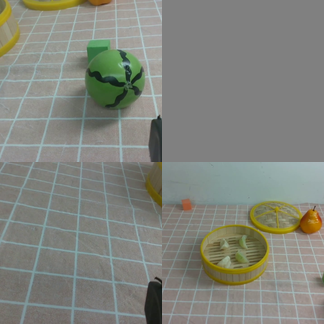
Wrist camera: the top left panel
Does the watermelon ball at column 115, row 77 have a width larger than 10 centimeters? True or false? False.
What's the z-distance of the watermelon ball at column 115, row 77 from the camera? 23.2 centimeters.
